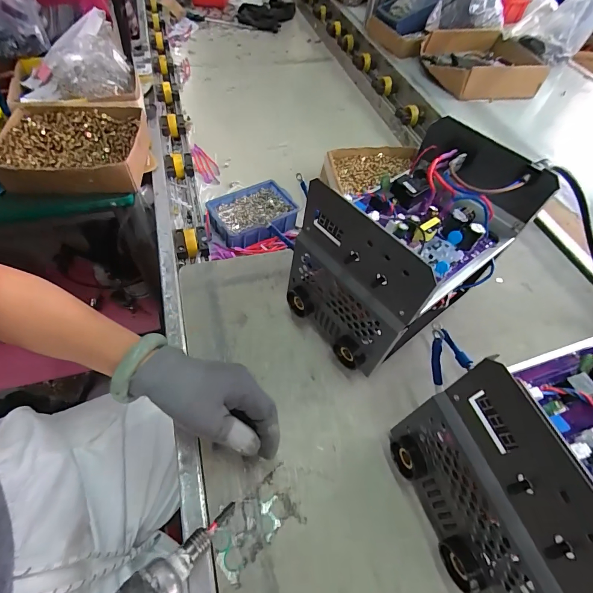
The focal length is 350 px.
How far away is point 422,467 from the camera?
1.077 ft

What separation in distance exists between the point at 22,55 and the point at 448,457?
948 millimetres

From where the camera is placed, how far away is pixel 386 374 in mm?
423

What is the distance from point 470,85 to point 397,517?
2.991 ft

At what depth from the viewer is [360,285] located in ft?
1.11

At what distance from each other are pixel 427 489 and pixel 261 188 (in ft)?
1.75

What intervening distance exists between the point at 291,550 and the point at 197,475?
0.11 metres

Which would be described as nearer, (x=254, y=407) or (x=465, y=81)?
(x=254, y=407)

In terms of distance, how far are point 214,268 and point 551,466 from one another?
16.28 inches

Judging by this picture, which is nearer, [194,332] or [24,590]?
[24,590]

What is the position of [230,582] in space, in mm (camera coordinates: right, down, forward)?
(-59, 251, 298)

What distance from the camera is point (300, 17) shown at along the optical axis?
1.24 m

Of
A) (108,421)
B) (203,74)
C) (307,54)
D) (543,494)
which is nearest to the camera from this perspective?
(543,494)

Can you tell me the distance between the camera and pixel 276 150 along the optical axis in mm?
815

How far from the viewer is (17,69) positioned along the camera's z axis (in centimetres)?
64.1

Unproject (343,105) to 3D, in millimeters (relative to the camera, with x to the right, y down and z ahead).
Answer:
(119, -500, 917)

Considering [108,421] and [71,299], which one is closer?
[71,299]

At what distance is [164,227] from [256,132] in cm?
45.9

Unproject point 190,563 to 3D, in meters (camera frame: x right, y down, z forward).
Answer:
(-0.088, 0.219, 0.277)

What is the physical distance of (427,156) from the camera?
403mm

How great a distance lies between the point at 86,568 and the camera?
32.1 cm

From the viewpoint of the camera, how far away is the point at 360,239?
315 mm

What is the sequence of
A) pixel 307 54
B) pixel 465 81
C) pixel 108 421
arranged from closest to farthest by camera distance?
pixel 108 421
pixel 465 81
pixel 307 54
